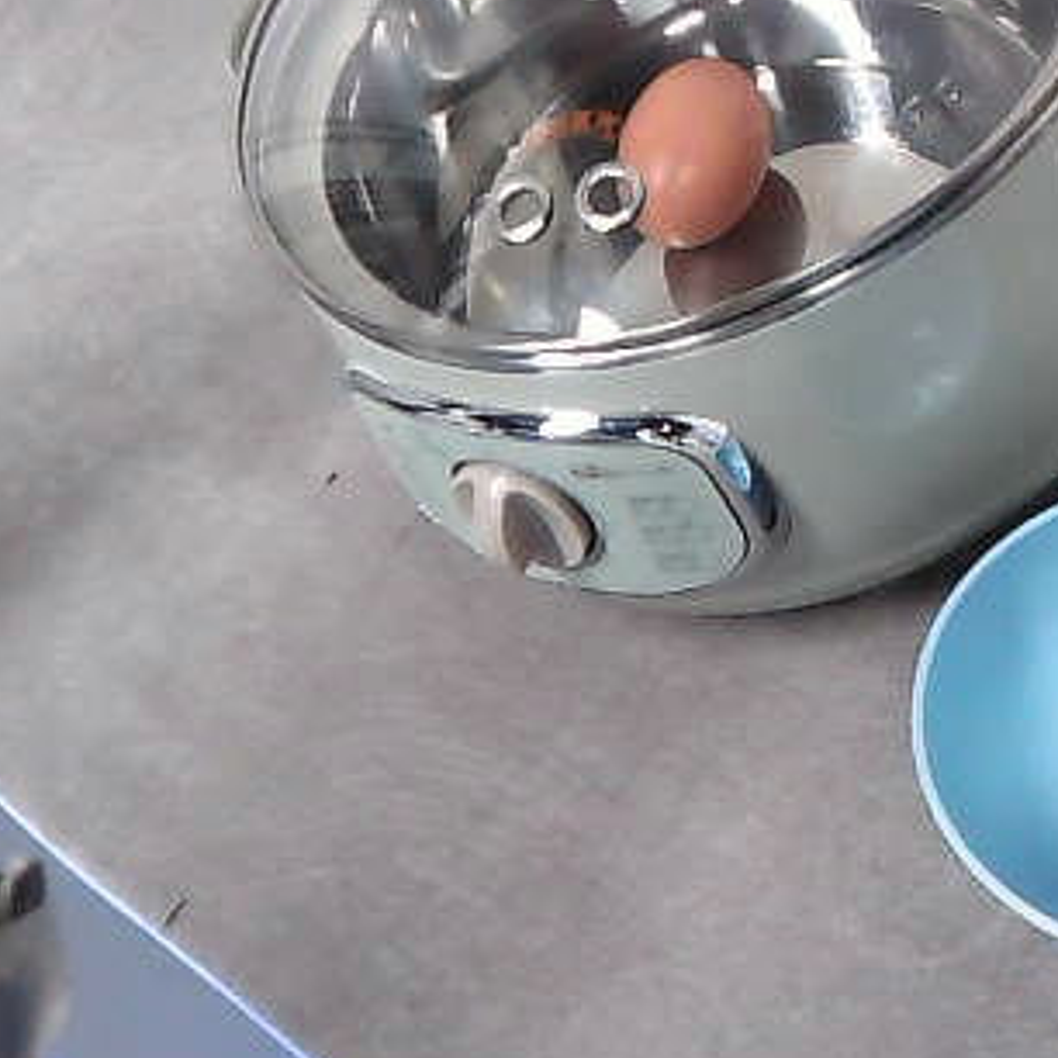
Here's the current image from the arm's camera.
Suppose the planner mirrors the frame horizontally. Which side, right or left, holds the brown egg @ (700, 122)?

Left.

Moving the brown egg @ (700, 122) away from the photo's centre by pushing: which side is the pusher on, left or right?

Left.

